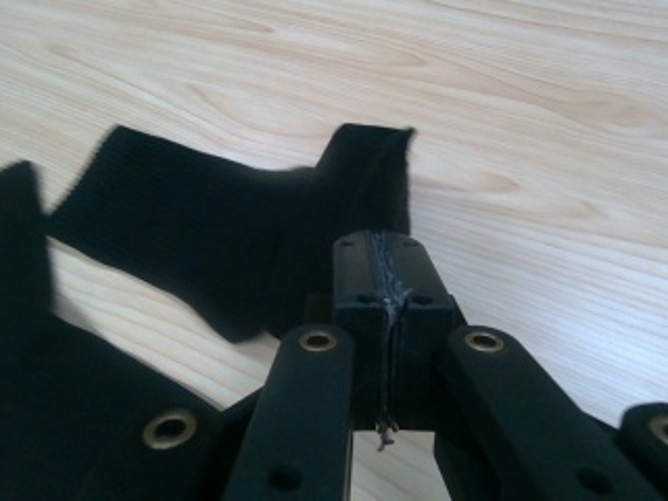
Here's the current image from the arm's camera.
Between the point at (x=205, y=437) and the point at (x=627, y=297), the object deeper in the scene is the point at (x=627, y=297).
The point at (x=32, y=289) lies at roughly 8 inches from the camera.
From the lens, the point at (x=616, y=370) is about 7 inches away.
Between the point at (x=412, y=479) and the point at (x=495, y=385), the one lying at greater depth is the point at (x=412, y=479).
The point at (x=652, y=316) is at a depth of 7 inches.
